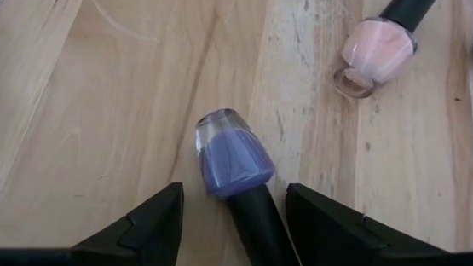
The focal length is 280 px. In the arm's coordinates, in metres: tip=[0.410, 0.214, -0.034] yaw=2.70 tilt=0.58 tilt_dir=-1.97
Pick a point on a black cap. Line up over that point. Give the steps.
Black cap: at (263, 239)
Spot straight below the gripper: (232, 192)
Error right in the image ≈ 0.010 m
Error up in the image ≈ -0.015 m
Image right, in the arm's axes = (cos(yaw), sin(yaw)) = (cos(2.70), sin(2.70)) = (-0.904, 0.427)
Image up, in the arm's axes = (-sin(yaw), cos(yaw)) = (-0.427, -0.904)
Move = error right × image right + error up × image up = 0.010 × (-0.904, 0.427) + (-0.015) × (-0.427, -0.904) = (-0.003, 0.018) m
Target = tip + move = (0.410, 0.214) + (-0.003, 0.018) = (0.407, 0.232) m
Length of the move = √((-0.003)² + 0.018²) = 0.018 m
Already lined up (within 0.02 m)? 0.018 < 0.02, so yes
